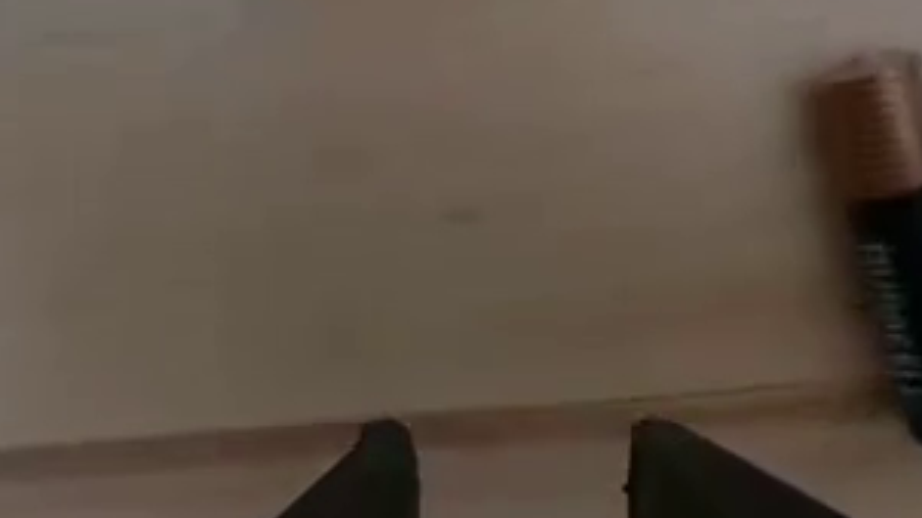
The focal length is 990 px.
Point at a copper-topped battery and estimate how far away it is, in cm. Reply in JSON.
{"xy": [871, 93], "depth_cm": 10.3}
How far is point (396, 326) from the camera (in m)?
0.114
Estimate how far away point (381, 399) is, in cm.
11.6
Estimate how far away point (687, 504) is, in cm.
8.4
